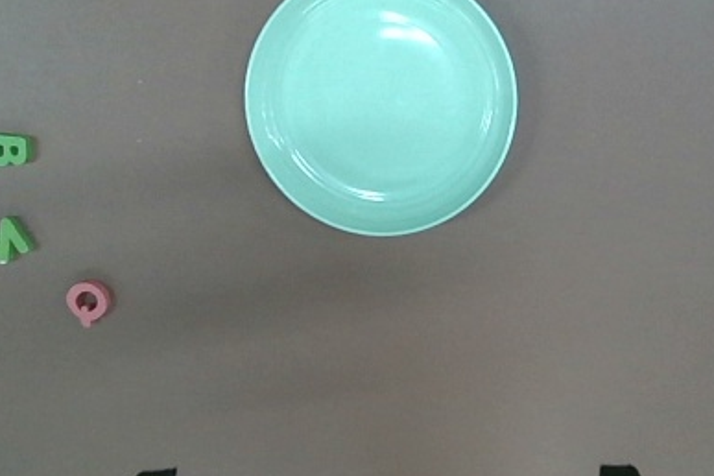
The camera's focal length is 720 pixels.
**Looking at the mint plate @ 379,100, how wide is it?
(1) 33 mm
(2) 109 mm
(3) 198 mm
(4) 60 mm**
3

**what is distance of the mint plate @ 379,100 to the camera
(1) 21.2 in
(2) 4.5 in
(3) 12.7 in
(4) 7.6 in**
1

